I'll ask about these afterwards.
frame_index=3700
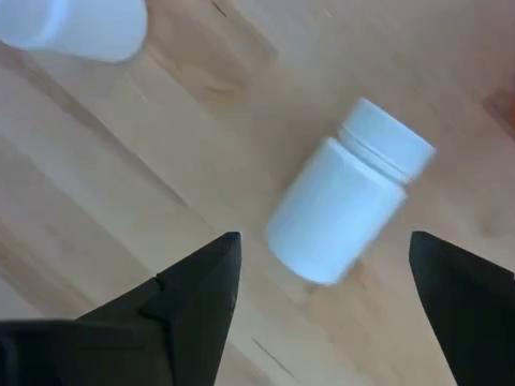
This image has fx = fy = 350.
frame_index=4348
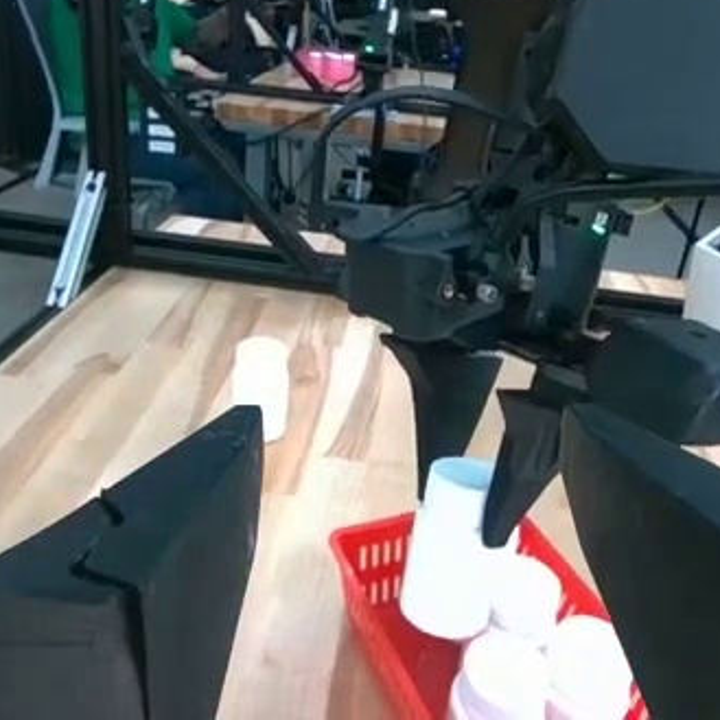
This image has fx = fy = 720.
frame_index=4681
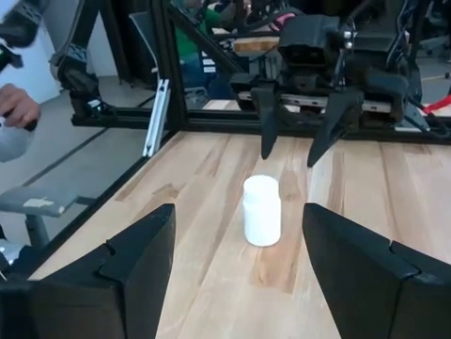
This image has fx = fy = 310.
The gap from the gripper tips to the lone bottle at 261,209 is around 0.21 m.
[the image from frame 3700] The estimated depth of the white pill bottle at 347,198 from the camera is 0.13 m.
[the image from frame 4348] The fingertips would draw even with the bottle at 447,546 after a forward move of 0.15 m.
